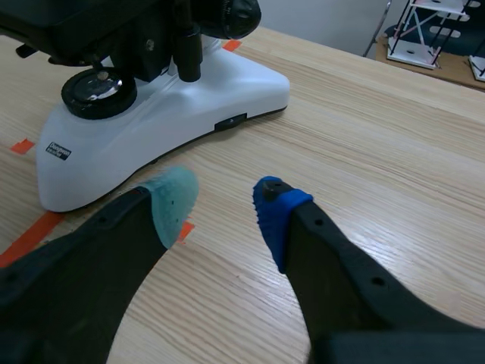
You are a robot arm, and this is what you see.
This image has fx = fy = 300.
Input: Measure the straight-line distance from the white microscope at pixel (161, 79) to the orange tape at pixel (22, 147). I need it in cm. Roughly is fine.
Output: 18
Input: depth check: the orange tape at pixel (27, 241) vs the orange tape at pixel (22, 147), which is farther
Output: orange tape at pixel (22, 147)
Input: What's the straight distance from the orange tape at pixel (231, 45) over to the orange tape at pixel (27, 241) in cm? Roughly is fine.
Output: 39
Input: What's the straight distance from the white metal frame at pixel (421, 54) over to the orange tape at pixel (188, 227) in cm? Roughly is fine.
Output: 102
